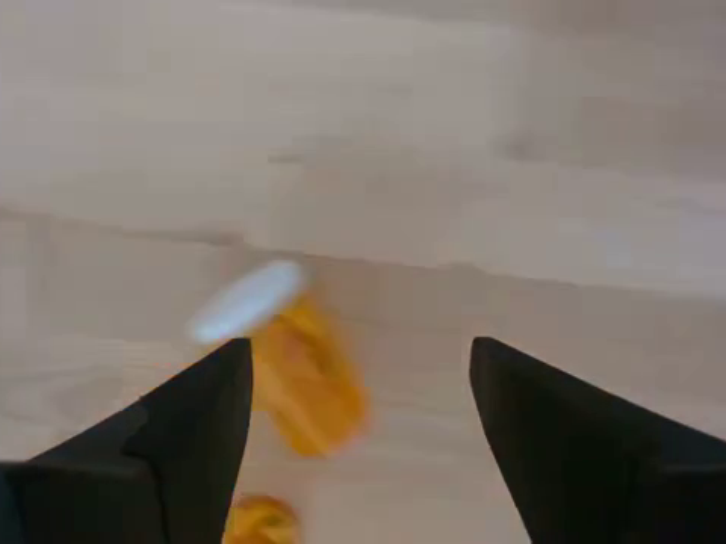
depth from camera for the point at (x=711, y=77)
Report lengths in inches. Round it. Just the number. 8
How far does the point at (x=152, y=241) sit from the point at (x=711, y=77) in inches? Round it. Just the number. 9
how far away is the point at (x=152, y=241) from the camera in this shot
Report lengths in inches. Round it. Just the number. 8
Quick one: depth of the point at (x=537, y=493) in inches? Round it. Just the number. 3
